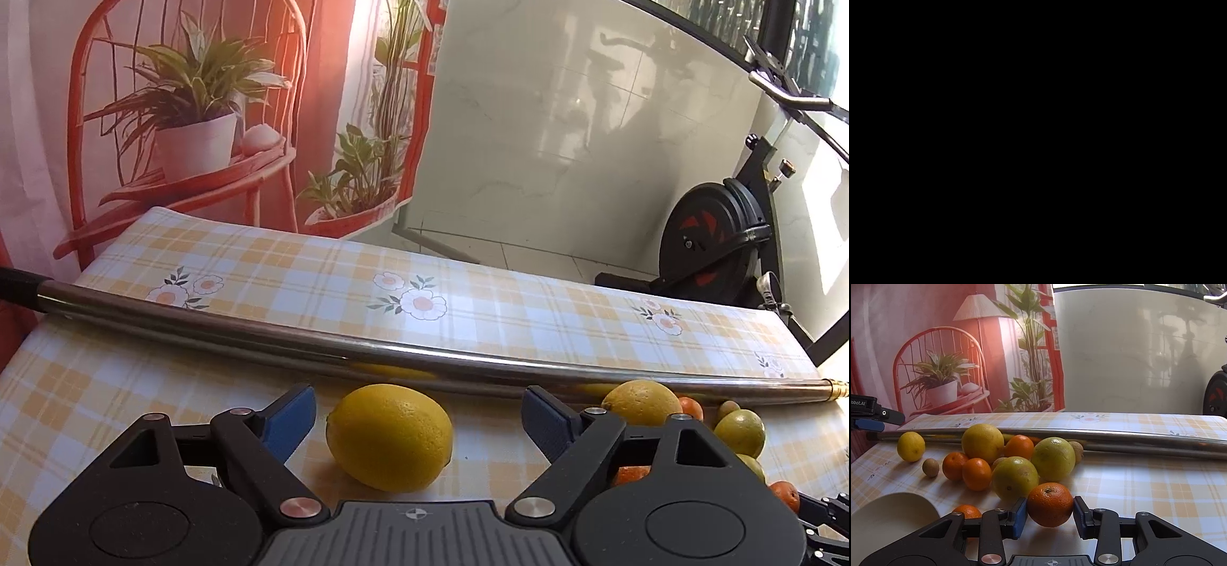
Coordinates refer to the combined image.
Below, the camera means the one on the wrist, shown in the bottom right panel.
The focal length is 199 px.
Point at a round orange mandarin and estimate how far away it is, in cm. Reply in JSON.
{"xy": [1050, 505], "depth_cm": 12.4}
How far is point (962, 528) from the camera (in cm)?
8.3
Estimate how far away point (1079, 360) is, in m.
1.167
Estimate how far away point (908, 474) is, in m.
0.263
